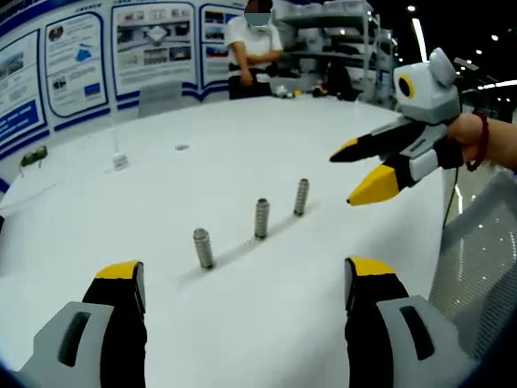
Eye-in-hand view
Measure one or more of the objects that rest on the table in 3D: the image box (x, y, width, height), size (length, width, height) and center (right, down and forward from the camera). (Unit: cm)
- silver metal spring: [194, 229, 19, 40], [1.3, 1.2, 5.7], [-5.4, 6.3, 19.7] cm
- silver metal spring: [254, 199, 16, 41], [1.6, 0.7, 5.6], [0.4, 3.4, 24.0] cm

